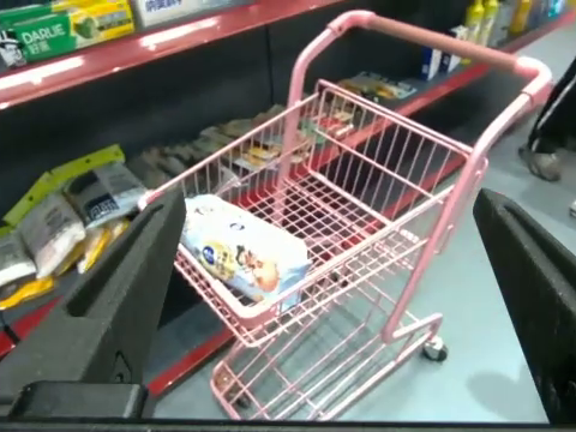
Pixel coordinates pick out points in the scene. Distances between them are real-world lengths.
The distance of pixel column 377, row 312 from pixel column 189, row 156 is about 76.4cm.
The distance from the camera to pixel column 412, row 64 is 158.0cm.
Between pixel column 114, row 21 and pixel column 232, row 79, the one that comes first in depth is pixel column 114, row 21.
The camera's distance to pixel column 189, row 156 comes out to 102.0cm.
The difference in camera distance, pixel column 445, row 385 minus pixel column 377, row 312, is -16.8cm.
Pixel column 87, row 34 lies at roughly 59.5cm from the camera.
